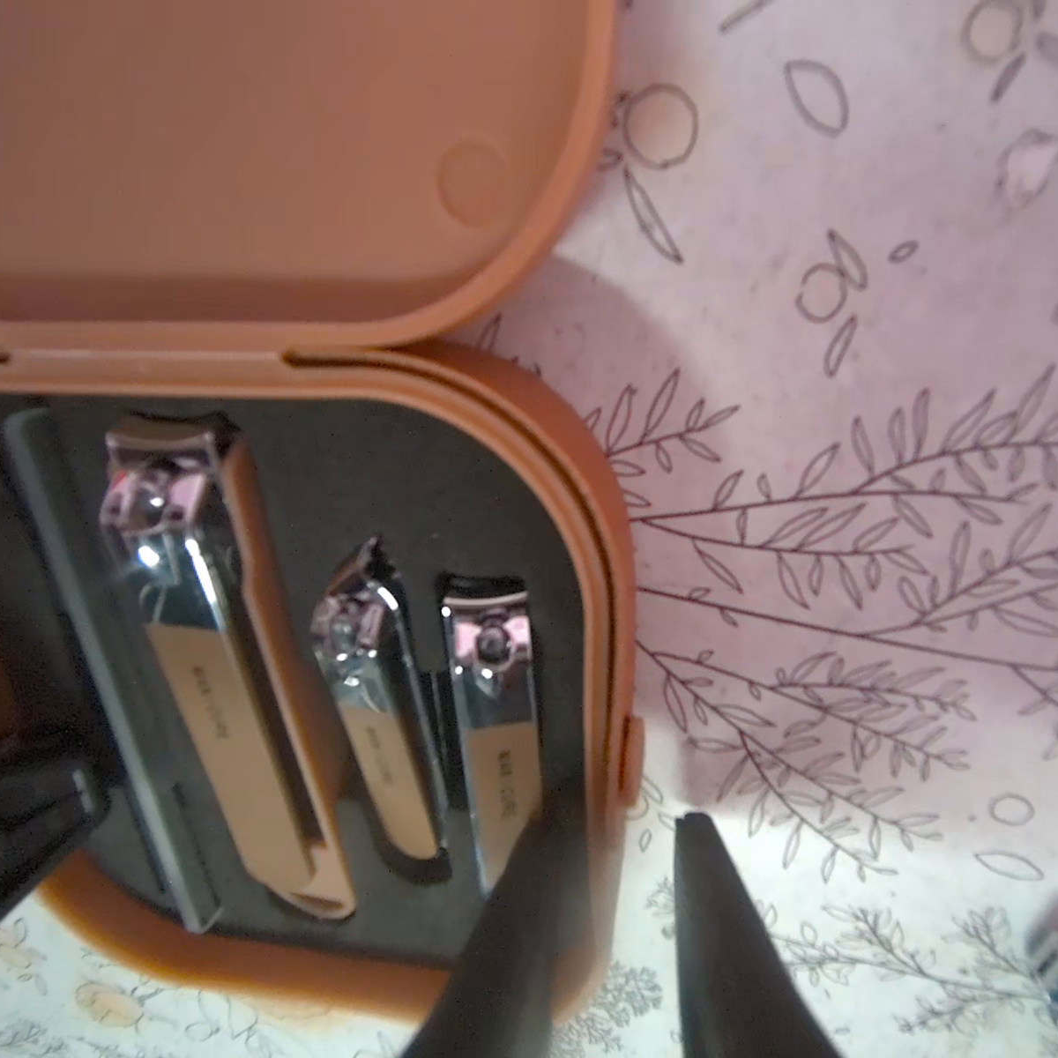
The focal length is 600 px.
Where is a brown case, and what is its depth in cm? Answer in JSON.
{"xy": [162, 200], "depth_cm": 7.4}
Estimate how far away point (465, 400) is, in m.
0.07
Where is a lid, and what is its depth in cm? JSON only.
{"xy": [98, 174], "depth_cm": 7.4}
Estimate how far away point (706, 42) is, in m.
0.07
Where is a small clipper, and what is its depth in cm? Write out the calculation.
Pixel: (486, 607)
Edge pixels: (460, 736), (538, 728)
Span in the image = √((538 - 460)² + (736 - 728)²) = 78 px
Real span ≈ 1.2 cm
Distance from the camera = focal length × real span / span in the image = 600 × 1.2 / 78 = 9.2 cm
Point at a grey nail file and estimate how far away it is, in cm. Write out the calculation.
Pixel: (127, 677)
Edge pixels: (29, 410), (213, 924)
Span in the image = √((213 - 29)² + (924 - 410)²) = 546 px
Real span ≈ 8.8 cm
Distance from the camera = focal length × real span / span in the image = 600 × 8.8 / 546 = 9.7 cm
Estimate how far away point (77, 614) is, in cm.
8.9
